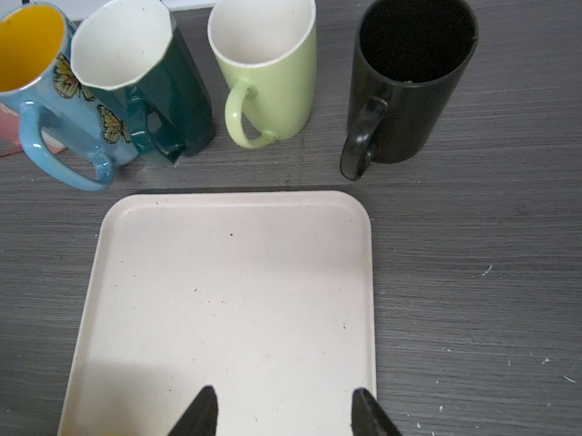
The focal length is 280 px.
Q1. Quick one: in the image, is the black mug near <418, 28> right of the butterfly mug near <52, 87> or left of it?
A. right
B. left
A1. A.

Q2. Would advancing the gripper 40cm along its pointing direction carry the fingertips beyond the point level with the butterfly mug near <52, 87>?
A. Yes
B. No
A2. A.

